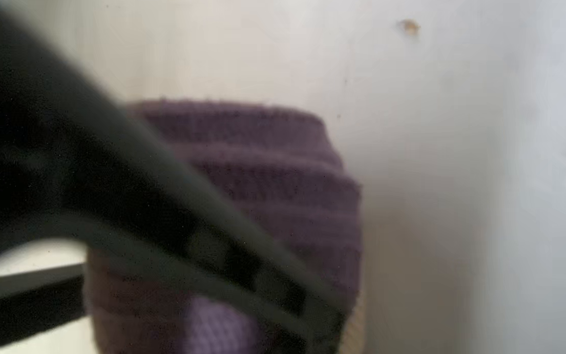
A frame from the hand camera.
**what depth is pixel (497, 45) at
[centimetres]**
6.9 cm

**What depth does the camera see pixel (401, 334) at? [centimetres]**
8.5 cm

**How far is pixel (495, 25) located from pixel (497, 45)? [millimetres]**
4 mm

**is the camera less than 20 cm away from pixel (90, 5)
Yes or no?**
yes

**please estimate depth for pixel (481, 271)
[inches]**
2.9 in

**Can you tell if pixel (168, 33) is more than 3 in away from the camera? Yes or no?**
yes

